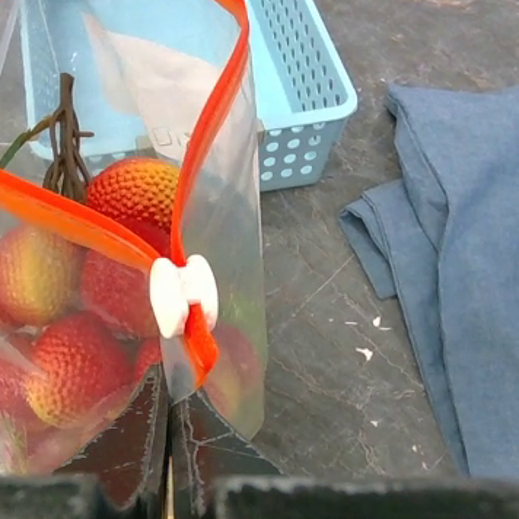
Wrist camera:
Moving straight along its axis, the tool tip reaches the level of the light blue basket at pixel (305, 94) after 31.3 cm.
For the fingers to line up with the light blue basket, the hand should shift 10.0 cm to the right.
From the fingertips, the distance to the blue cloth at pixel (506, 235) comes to 31.3 cm.
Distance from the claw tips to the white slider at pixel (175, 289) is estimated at 4.8 cm.
